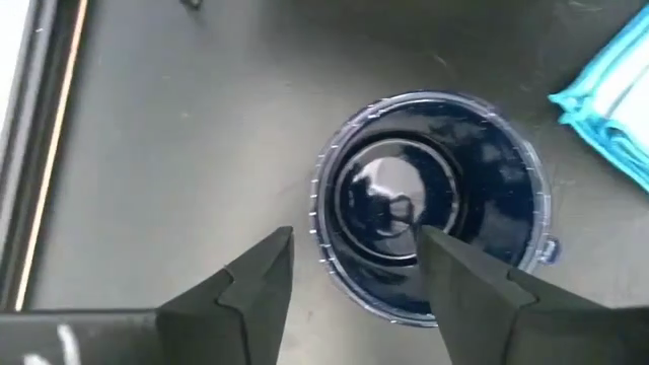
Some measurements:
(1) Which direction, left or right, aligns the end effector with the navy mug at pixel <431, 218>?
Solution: right
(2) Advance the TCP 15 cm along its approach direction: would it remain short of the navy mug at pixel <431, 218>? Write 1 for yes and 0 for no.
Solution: 0
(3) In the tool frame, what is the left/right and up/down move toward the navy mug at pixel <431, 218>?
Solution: right 5.6 cm, down 3.5 cm
